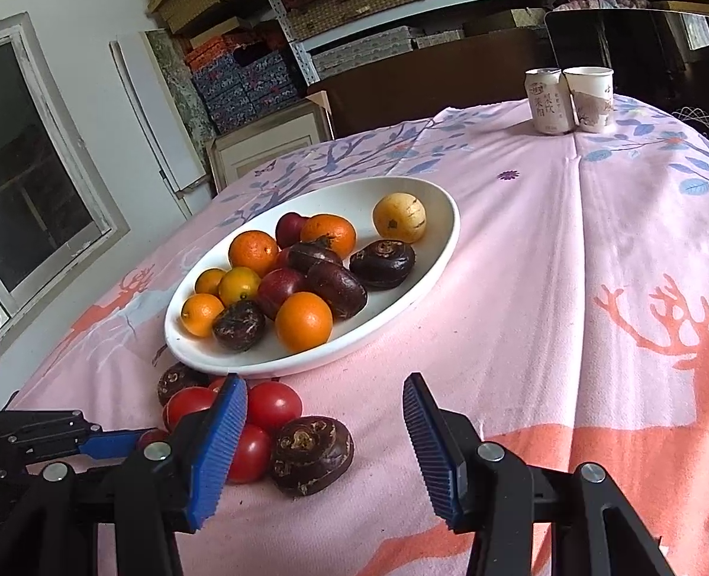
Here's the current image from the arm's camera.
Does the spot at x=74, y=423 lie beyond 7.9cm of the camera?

Yes

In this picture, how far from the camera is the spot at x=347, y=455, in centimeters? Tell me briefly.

Close to 15.4cm.

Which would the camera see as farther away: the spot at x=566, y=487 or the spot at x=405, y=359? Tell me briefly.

That's the spot at x=405, y=359.

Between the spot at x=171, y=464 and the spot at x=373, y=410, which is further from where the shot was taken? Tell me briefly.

My answer is the spot at x=373, y=410.

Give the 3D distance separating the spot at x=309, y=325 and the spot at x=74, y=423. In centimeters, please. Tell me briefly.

About 17.5cm.

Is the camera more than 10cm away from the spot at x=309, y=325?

Yes

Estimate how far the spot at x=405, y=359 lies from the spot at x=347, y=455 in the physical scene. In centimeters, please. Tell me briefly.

Best guess: 7.2cm.

